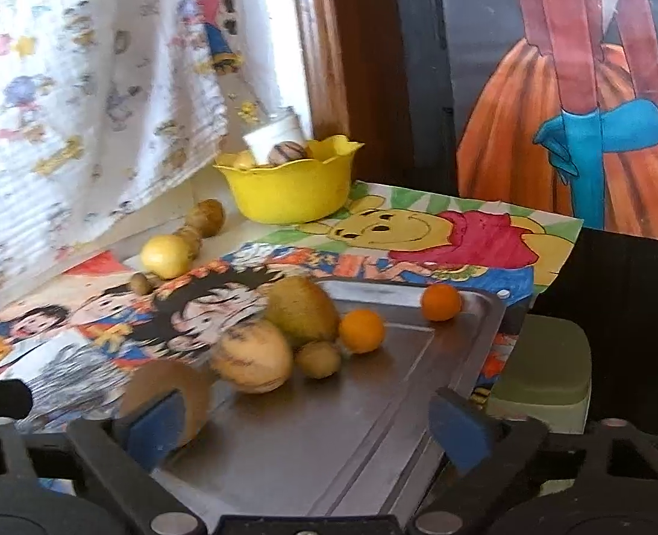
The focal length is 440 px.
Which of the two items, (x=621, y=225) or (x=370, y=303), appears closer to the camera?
(x=370, y=303)

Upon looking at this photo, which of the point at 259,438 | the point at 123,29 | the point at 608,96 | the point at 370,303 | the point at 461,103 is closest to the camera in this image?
the point at 259,438

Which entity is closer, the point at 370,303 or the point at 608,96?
the point at 370,303

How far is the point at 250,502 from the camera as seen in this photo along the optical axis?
222mm

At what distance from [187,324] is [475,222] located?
38.4cm

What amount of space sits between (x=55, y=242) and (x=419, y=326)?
17.16 inches

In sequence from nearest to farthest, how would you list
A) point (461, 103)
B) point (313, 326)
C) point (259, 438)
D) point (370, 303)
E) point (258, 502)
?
point (258, 502)
point (259, 438)
point (313, 326)
point (370, 303)
point (461, 103)

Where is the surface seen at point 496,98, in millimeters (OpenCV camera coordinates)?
(316, -319, 767)

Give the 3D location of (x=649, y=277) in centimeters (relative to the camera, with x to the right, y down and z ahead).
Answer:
(62.2, 1.2, 71.3)

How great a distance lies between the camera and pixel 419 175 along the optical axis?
0.937 m

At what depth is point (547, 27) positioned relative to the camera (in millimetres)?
651

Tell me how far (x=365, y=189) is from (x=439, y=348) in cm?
44.6

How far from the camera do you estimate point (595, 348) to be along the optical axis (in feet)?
2.740

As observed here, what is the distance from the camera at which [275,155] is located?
1.842ft

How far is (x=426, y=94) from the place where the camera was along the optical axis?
84.9cm

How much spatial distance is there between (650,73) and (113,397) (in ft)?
2.897

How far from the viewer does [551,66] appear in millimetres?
680

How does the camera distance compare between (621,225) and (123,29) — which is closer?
(123,29)

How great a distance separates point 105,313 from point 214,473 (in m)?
0.288

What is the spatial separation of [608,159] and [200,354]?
743 millimetres

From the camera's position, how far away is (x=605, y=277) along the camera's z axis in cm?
77.1

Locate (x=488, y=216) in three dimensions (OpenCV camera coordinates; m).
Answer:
(0.218, -0.070, 0.587)

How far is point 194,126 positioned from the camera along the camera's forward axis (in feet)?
2.063
